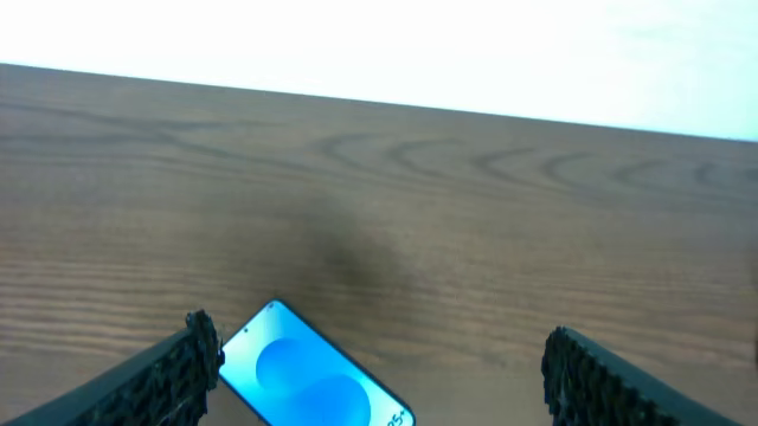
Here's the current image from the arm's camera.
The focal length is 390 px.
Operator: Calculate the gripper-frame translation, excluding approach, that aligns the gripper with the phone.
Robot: 0.070 m left, 0.177 m down
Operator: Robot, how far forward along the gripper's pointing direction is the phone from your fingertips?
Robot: 0.144 m
